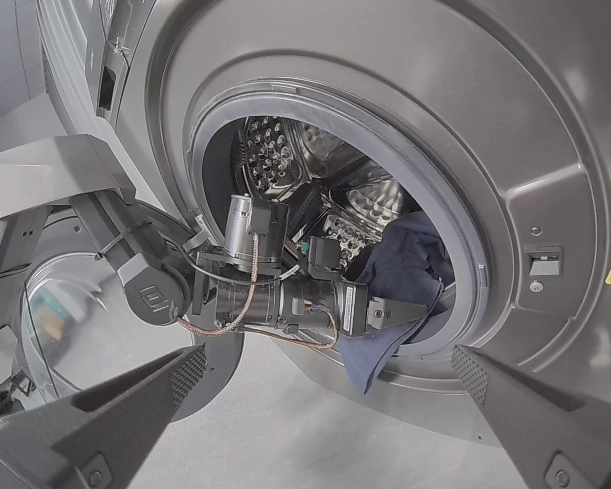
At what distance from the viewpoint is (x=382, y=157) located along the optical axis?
13.3 cm

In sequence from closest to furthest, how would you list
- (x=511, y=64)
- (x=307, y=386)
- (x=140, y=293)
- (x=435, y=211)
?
(x=511, y=64) < (x=435, y=211) < (x=140, y=293) < (x=307, y=386)

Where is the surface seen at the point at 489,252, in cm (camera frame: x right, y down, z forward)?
(10.8, 0.7, 13.6)

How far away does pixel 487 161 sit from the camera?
106 millimetres

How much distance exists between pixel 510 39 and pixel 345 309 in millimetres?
234

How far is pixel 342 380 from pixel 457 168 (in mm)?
472

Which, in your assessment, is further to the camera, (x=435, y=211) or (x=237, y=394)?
(x=237, y=394)

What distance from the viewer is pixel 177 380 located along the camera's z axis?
82mm

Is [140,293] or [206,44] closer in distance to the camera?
[206,44]

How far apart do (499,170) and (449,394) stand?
289mm

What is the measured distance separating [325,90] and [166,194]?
0.343 m

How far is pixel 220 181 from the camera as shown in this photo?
12.22 inches

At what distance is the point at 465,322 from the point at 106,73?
45.4 cm

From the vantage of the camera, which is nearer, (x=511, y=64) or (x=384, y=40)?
(x=511, y=64)

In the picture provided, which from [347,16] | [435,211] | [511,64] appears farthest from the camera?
[435,211]

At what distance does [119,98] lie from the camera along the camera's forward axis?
268mm

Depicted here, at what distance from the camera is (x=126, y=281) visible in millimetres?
197

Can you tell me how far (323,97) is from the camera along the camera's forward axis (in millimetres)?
131

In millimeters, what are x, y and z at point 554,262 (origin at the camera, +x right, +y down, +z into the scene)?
(137, 14, 111)

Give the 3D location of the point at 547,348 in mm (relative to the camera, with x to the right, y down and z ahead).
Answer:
(179, 85, 148)

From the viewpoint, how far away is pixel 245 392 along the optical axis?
0.755 m

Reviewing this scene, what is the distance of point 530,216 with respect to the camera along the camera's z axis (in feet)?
0.352

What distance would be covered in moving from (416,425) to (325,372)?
21.9 centimetres
